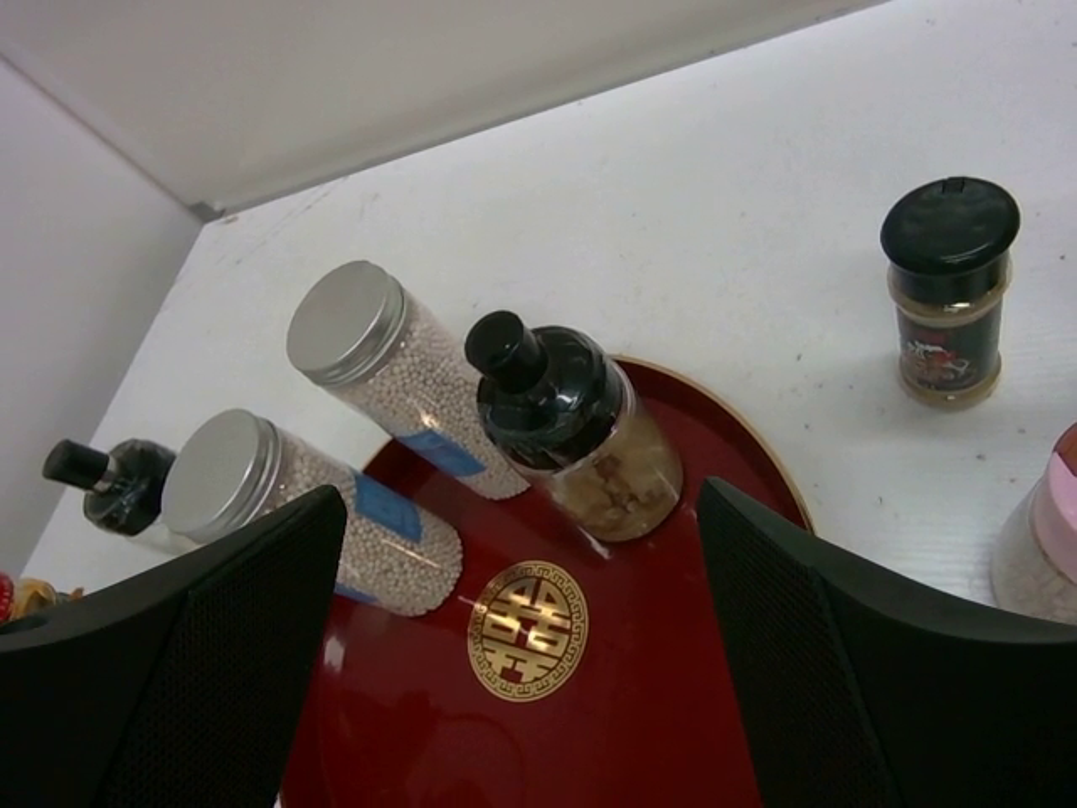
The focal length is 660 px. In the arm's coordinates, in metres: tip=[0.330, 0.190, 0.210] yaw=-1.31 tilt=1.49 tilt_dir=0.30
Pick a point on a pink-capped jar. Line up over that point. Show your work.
Pink-capped jar: at (1034, 564)
Where the gripper would land: (740, 670)
Gap right in the image ~ 0.109 m
Gap up in the image ~ 0.005 m
Image right, in the arm's axes = (cos(yaw), sin(yaw)) = (cos(-1.31), sin(-1.31)) = (0.258, -0.966)
Image up, in the arm's axes = (-sin(yaw), cos(yaw)) = (0.966, 0.258)
Move = gap right * image right + gap up * image up = 0.109 * (0.258, -0.966) + 0.005 * (0.966, 0.258) = (0.033, -0.104) m
Target = tip + move = (0.330, 0.190) + (0.033, -0.104) = (0.363, 0.086) m
Distance to move = sqrt(0.033**2 + (-0.104)**2) = 0.109 m
Lined up before the move (within 0.02 m)? 0.109 >= 0.02, so no
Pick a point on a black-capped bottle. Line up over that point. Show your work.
Black-capped bottle: at (562, 413)
Where the gripper would land: (740, 670)
Gap right in the image ~ -0.025 m
Gap up in the image ~ 0.075 m
Image right, in the arm's axes = (cos(yaw), sin(yaw)) = (cos(-1.31), sin(-1.31)) = (0.258, -0.966)
Image up, in the arm's axes = (-sin(yaw), cos(yaw)) = (0.966, 0.258)
Move = gap right * image right + gap up * image up = -0.025 * (0.258, -0.966) + 0.075 * (0.966, 0.258) = (0.066, 0.043) m
Target = tip + move = (0.330, 0.190) + (0.066, 0.043) = (0.396, 0.233) m
Distance to move = sqrt(0.066**2 + 0.043**2) = 0.079 m
Lined up before the move (within 0.02 m)? 0.079 >= 0.02, so no
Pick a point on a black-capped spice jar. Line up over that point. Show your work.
Black-capped spice jar: at (951, 231)
Where the gripper would land: (740, 670)
Gap right in the image ~ 0.120 m
Gap up in the image ~ 0.106 m
Image right, in the arm's axes = (cos(yaw), sin(yaw)) = (cos(-1.31), sin(-1.31)) = (0.258, -0.966)
Image up, in the arm's axes = (-sin(yaw), cos(yaw)) = (0.966, 0.258)
Move = gap right * image right + gap up * image up = 0.120 * (0.258, -0.966) + 0.106 * (0.966, 0.258) = (0.133, -0.089) m
Target = tip + move = (0.330, 0.190) + (0.133, -0.089) = (0.463, 0.101) m
Distance to move = sqrt(0.133**2 + (-0.089)**2) = 0.160 m
Lined up before the move (within 0.02 m)? 0.160 >= 0.02, so no
